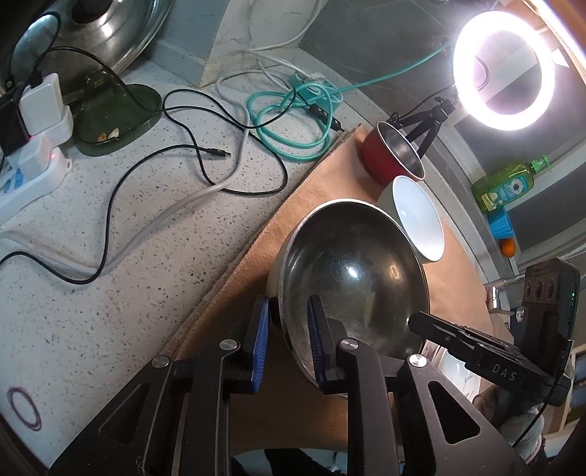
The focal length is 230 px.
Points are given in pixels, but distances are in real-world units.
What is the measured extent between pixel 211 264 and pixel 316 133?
0.278 meters

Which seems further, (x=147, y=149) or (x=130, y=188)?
(x=147, y=149)

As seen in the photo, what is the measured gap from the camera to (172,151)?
0.707 feet

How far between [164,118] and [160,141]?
1.71 inches

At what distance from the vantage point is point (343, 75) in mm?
409

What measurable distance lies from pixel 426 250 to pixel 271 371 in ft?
0.751

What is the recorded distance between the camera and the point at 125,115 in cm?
18.7

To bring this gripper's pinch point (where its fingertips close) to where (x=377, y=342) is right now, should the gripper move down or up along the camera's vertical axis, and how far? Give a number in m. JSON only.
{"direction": "down", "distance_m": 0.051}

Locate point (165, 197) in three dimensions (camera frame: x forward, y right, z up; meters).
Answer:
(0.197, -0.123, 0.043)

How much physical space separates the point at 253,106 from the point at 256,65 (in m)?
0.136

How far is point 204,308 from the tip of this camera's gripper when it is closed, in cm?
6.6

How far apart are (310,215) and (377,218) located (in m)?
0.069

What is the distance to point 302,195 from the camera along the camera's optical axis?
225 millimetres

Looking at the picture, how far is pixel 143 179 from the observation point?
0.623ft

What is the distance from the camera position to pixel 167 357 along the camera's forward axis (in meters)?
0.065

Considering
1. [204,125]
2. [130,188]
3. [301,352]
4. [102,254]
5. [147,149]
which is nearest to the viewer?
[301,352]

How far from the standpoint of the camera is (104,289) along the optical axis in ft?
0.469

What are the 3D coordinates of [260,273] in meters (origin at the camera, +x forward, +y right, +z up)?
(0.179, -0.022, -0.026)

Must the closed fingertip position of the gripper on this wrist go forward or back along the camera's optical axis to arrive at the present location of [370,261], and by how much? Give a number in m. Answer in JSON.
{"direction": "forward", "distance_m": 0.051}

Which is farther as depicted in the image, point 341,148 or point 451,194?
point 451,194

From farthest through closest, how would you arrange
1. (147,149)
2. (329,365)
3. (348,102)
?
(348,102) > (147,149) > (329,365)

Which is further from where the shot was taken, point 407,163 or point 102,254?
point 407,163

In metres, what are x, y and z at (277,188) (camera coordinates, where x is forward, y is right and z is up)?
(0.266, -0.014, 0.064)

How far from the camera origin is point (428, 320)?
149 millimetres

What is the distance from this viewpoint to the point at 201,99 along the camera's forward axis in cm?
26.0

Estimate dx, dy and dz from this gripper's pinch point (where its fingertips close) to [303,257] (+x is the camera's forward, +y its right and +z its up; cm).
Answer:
(2.8, 1.1, 2.3)

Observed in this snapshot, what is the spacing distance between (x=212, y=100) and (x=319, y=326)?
0.325 m
